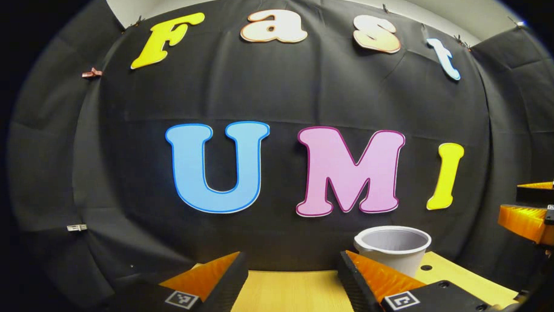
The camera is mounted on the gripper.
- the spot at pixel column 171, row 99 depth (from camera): 21 inches.
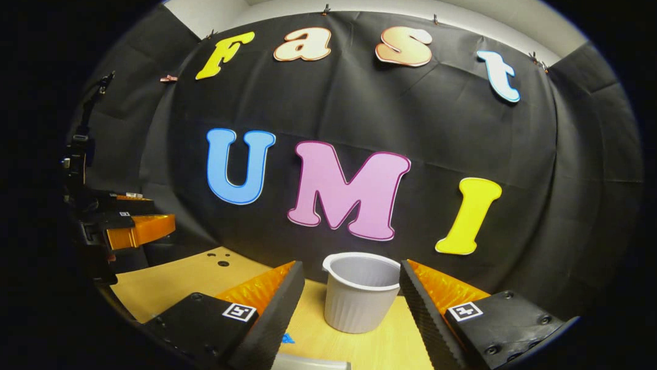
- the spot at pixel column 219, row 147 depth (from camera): 27 inches.
